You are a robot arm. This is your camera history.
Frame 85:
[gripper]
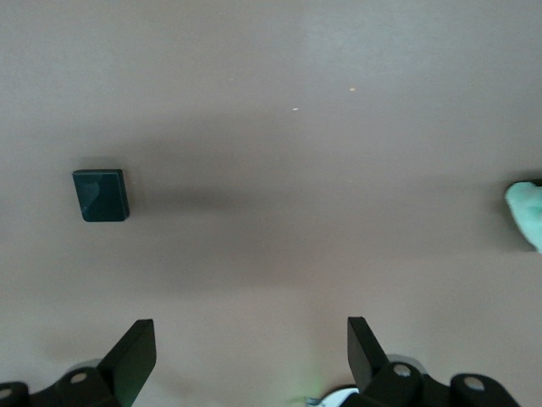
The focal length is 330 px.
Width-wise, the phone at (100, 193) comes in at 0.076 m.
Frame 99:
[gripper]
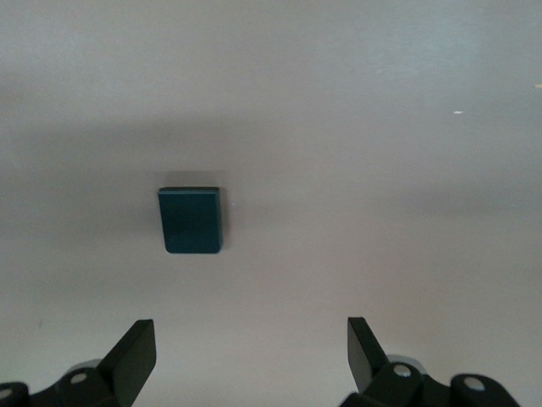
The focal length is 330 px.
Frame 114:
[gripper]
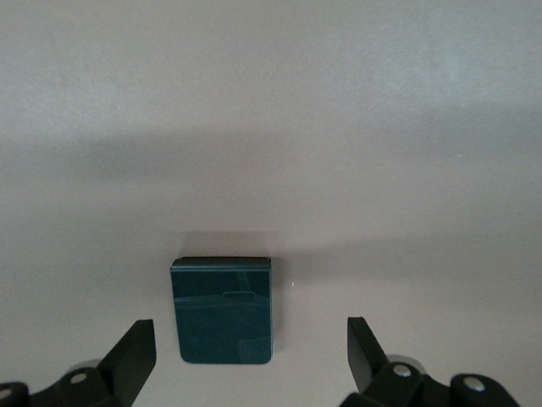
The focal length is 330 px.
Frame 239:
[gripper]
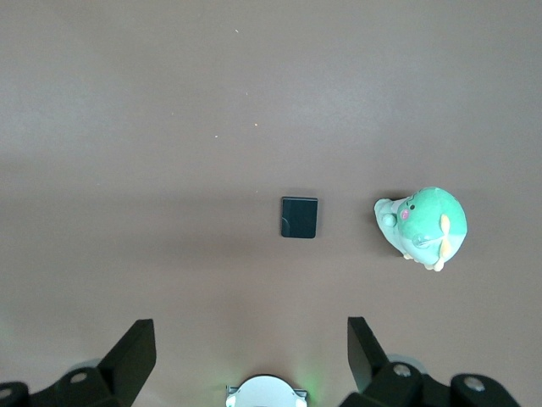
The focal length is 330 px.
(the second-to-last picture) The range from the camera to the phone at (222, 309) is 0.233 m.
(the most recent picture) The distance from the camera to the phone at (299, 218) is 0.667 m.
